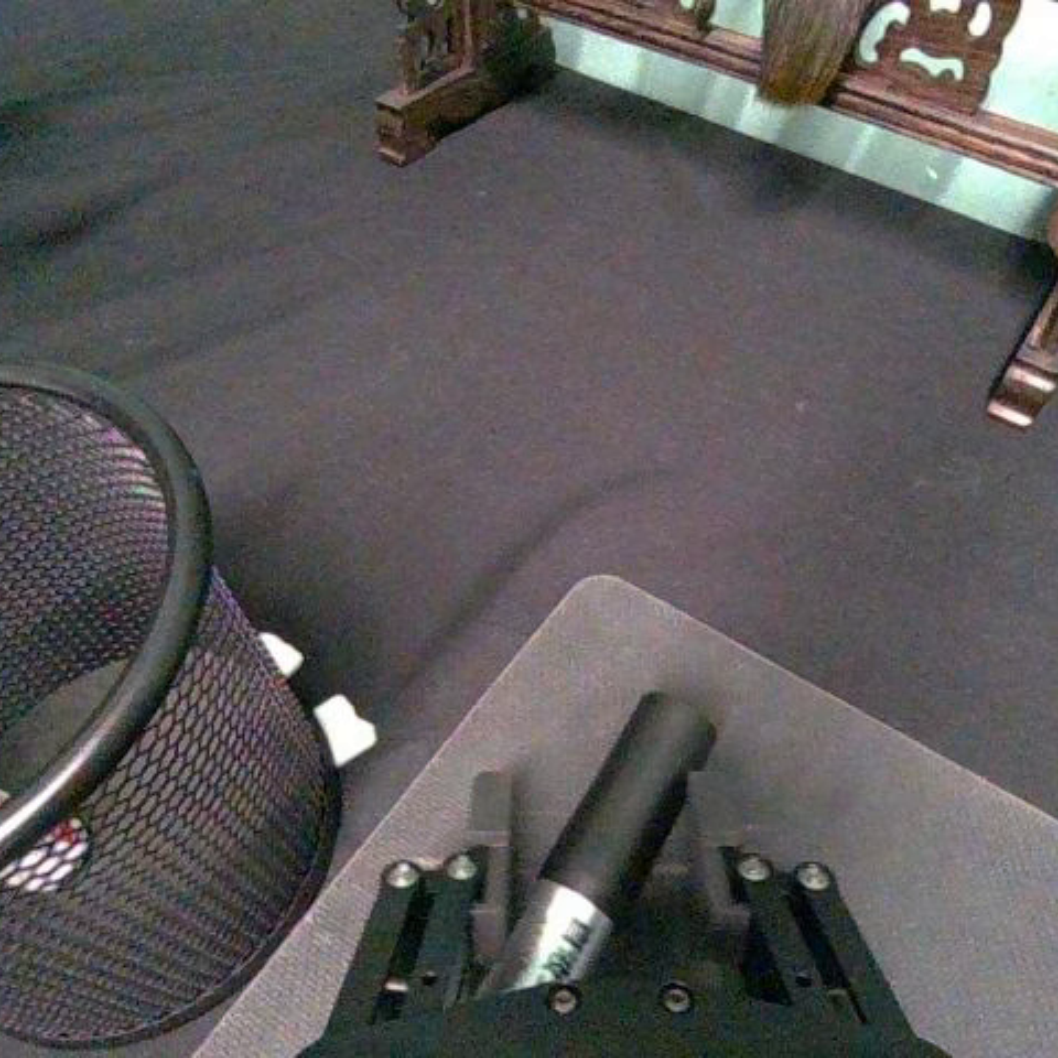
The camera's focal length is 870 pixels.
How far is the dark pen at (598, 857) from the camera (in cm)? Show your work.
Actual size ~ 1.8 cm
Edge pixels: (561, 836), (642, 881)
Apparent size = sqrt((642 - 561)**2 + (881 - 836)**2) = 93 px
Distance = focal length * actual size / apparent size = 870 * 1.8 / 93 = 16.8 cm
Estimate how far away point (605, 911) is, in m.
0.165
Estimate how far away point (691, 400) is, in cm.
26.8
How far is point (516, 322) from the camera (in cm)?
29.0
